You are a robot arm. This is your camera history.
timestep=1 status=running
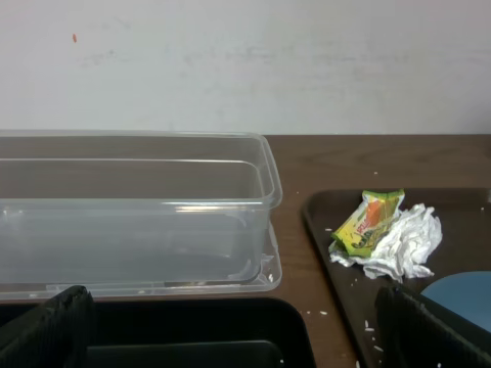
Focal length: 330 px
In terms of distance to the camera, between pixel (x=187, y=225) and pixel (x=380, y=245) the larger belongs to pixel (x=380, y=245).
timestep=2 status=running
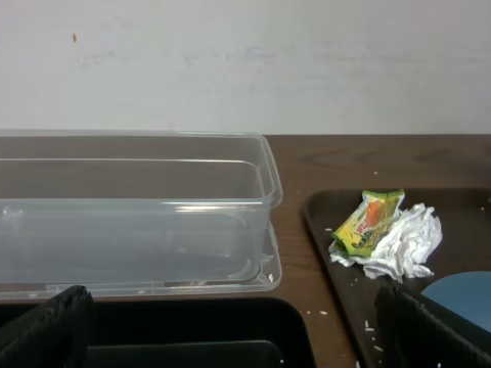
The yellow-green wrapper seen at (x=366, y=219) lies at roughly 366 mm from the camera.
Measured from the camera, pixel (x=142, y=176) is 383 mm away.
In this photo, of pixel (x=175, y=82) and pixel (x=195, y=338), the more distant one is pixel (x=175, y=82).
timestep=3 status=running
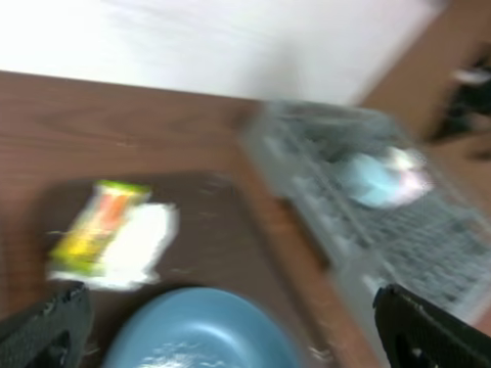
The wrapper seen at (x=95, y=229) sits 361 mm from the camera.
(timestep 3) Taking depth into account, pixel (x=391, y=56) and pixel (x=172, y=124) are 701 mm apart.
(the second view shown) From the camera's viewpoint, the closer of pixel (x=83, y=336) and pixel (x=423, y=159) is pixel (x=83, y=336).
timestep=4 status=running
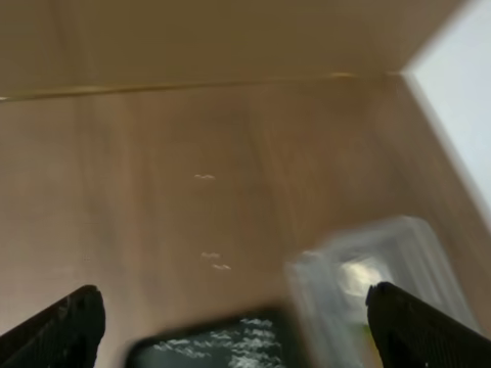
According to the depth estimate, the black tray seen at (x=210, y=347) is 378 mm from the camera.
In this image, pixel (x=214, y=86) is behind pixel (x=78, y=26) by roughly 149 mm.
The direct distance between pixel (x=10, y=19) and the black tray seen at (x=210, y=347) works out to 441 mm.
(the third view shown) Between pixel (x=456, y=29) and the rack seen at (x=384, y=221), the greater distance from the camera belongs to pixel (x=456, y=29).
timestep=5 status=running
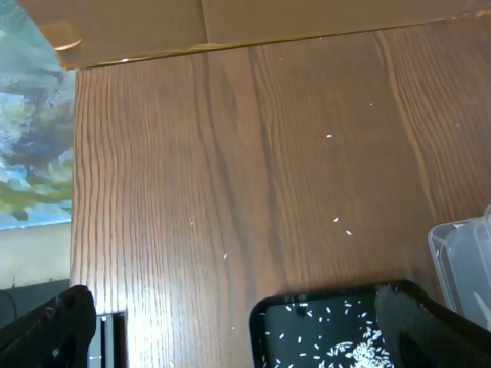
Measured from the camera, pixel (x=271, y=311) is 368 mm away.
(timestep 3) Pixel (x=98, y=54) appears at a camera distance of 513 mm.
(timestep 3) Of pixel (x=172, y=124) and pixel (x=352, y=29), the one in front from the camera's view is pixel (x=172, y=124).
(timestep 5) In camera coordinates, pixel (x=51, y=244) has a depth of 1150 mm.
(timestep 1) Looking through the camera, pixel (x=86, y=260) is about 282 mm away.
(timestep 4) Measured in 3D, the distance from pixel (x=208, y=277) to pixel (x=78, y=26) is 351 mm.
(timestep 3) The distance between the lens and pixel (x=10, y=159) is 386 mm.
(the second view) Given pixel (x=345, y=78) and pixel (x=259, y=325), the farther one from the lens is pixel (x=345, y=78).
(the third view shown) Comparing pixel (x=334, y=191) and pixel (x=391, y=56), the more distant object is pixel (x=391, y=56).
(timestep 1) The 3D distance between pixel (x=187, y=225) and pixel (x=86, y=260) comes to 98 mm.
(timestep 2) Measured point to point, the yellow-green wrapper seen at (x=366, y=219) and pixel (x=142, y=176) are 258 mm apart.
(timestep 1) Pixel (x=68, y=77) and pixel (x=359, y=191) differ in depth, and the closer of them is pixel (x=359, y=191).
